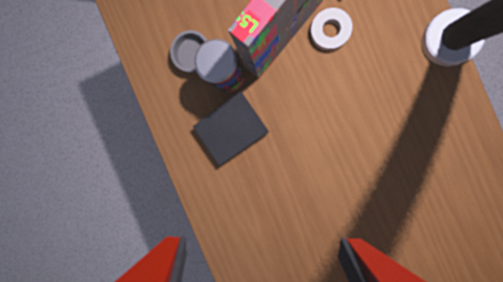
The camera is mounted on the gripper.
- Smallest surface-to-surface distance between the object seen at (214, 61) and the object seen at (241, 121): 1.2 cm
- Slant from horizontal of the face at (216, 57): 0°
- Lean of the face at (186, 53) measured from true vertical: 90°
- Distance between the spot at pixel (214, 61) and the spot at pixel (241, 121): 13.3 cm
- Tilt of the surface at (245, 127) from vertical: 90°
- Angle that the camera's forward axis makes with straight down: 5°
